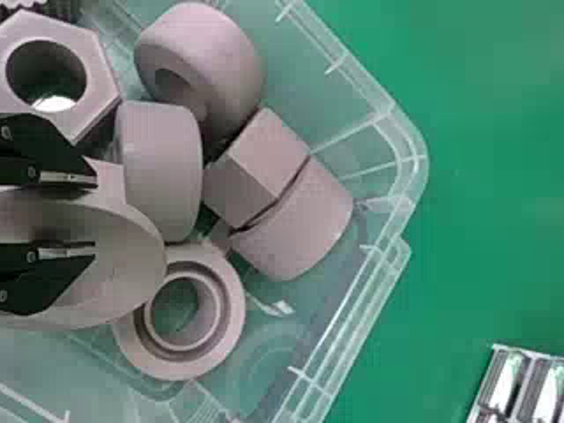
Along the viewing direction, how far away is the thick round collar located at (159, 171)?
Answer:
Looks like 23.2 cm.
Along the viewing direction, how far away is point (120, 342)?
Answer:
Looks like 24.8 cm.
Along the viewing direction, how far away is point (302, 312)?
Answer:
Looks like 25.9 cm.
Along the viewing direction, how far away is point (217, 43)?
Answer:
Looks like 25.4 cm.
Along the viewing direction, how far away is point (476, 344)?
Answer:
Looks like 48.4 cm.
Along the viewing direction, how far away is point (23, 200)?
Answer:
Looks like 12.9 cm.
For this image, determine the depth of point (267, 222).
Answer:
Roughly 27.5 cm from the viewpoint.
